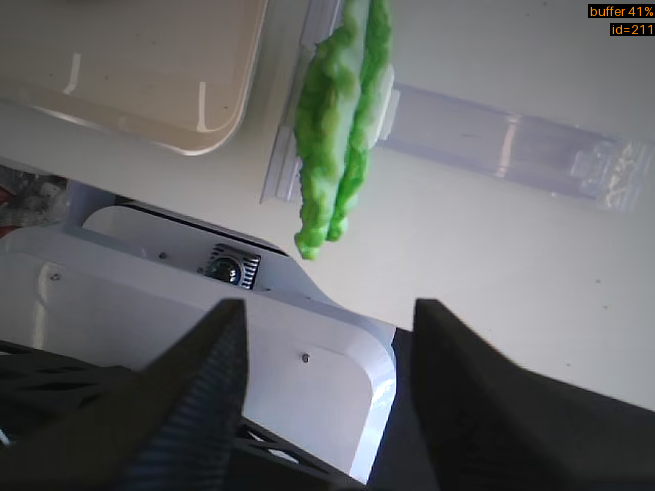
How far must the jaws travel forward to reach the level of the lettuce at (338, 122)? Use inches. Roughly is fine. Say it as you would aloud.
Two inches.
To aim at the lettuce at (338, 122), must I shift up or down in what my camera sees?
Up.
